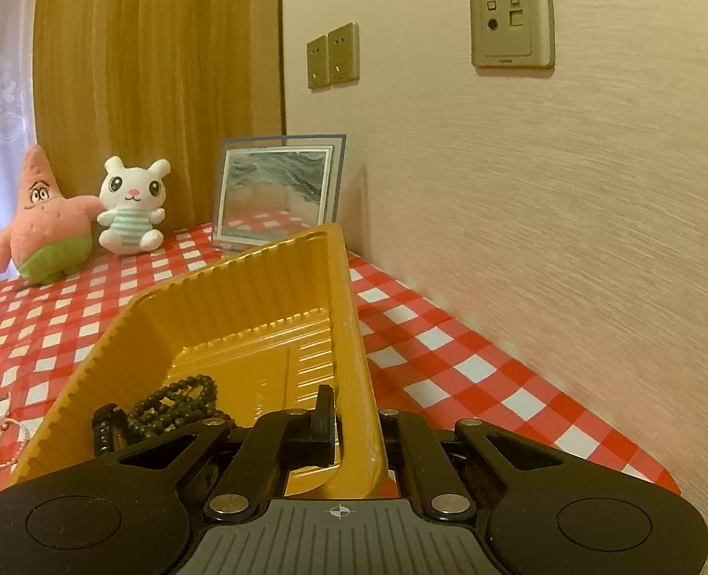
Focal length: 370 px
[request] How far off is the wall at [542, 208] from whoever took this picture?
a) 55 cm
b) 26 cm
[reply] b
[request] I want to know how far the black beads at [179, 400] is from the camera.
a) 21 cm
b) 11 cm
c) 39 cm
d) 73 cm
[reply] a
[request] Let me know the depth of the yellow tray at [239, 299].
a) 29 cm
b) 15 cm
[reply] a
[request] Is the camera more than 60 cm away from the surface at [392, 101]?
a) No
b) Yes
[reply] a
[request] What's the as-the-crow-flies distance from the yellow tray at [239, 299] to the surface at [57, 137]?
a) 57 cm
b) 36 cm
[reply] a
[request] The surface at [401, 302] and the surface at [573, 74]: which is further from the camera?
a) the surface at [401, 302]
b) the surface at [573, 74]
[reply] a
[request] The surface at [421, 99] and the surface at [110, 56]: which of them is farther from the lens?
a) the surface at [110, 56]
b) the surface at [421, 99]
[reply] a
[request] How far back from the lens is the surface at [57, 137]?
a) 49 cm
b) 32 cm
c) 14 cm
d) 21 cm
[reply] a
